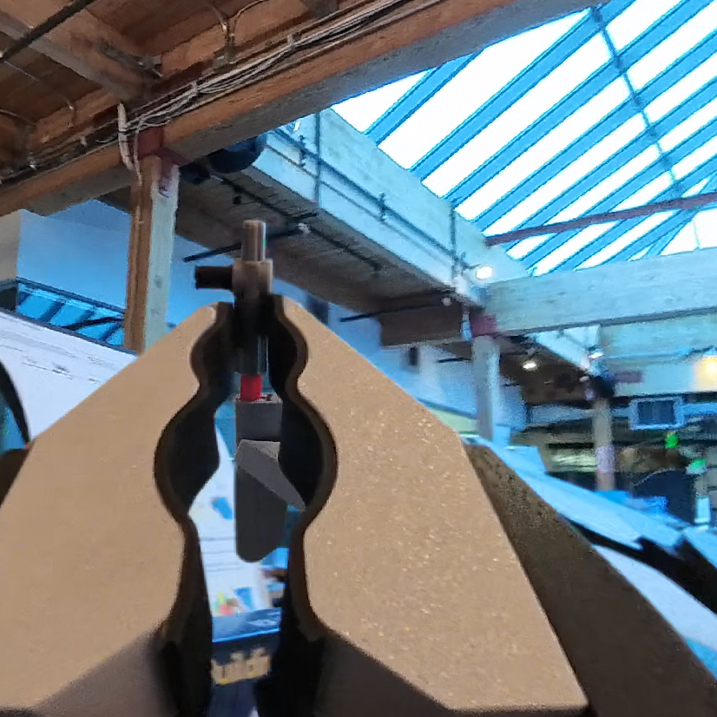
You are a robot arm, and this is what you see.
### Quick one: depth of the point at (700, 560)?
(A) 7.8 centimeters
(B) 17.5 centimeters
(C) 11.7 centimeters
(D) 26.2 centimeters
B

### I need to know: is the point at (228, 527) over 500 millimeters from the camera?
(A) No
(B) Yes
B

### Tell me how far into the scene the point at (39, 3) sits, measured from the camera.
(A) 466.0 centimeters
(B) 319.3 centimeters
B

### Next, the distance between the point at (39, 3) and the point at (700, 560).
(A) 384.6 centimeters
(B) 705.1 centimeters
A

